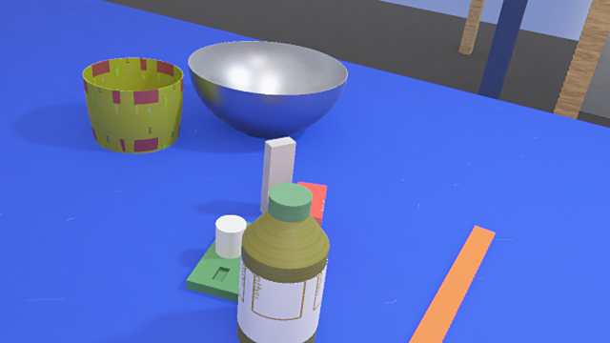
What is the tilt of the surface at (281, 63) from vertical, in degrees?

22

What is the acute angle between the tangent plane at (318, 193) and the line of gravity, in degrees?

90

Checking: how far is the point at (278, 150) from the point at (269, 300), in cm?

19.3

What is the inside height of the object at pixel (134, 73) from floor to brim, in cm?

7.5

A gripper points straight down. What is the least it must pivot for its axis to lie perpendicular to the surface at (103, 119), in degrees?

85

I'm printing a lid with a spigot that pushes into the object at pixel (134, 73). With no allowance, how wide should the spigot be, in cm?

11.5

